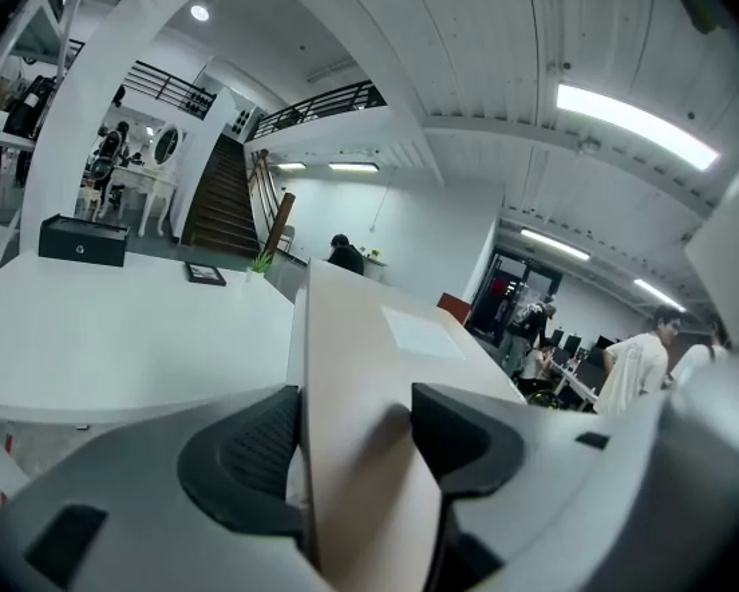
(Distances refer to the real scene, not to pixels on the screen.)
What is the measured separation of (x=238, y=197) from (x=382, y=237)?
10.393ft

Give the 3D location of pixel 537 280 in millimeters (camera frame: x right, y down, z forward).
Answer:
(4225, -347, 4320)

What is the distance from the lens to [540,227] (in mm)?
2870

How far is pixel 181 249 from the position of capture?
1970 millimetres

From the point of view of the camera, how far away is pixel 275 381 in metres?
0.326

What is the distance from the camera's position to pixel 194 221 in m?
2.115

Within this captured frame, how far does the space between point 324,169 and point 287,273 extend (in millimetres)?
4508

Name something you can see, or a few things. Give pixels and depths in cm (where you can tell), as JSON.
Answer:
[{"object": "folder", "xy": [356, 347], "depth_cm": 12.0}, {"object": "white table", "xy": [103, 334]}]

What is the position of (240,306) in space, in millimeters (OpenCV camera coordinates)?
(-355, 30, 495)

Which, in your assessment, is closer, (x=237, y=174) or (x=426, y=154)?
(x=426, y=154)

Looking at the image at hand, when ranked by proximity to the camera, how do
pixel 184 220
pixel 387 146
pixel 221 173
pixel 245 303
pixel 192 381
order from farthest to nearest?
pixel 221 173 > pixel 387 146 > pixel 184 220 > pixel 245 303 > pixel 192 381

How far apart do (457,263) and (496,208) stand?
3.474 ft

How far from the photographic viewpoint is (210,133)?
5.867ft

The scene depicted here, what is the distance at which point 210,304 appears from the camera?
0.426m

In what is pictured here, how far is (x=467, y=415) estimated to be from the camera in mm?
65

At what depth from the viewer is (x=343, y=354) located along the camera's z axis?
11.2cm

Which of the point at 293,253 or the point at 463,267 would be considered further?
the point at 293,253

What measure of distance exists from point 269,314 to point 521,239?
497.3 cm
